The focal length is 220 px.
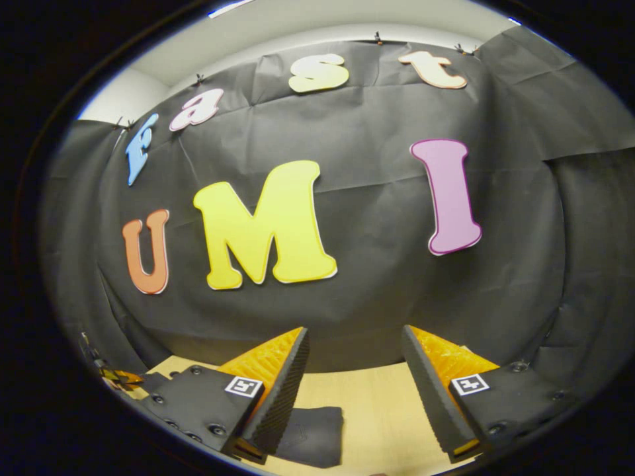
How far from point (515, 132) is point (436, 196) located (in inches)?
17.16

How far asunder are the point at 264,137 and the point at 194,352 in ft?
2.659

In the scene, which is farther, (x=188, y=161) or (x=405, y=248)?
(x=188, y=161)

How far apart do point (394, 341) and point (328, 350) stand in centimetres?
17.5

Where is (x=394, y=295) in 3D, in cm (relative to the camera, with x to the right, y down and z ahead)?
(17.0, 14.7, 43.7)

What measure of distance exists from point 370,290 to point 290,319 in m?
0.206

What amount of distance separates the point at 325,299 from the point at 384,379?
31.4 centimetres

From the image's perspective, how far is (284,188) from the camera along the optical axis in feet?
1.543

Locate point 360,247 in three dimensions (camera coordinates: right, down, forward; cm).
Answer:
(9.1, 2.3, 44.2)

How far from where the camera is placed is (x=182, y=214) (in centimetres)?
52.7

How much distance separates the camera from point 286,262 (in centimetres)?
46.8

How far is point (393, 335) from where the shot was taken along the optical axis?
45.9 centimetres

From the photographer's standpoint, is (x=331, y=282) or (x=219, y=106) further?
(x=219, y=106)

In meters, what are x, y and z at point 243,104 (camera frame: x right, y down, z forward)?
(-0.261, -0.474, 0.521)

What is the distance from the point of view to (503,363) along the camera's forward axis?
37.1 cm

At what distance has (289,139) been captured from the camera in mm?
486

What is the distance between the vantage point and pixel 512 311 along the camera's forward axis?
1.284 feet

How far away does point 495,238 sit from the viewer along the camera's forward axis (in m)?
0.407

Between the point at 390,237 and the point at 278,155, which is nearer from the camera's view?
the point at 390,237

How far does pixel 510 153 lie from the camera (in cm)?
37.2

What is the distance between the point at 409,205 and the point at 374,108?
338 millimetres
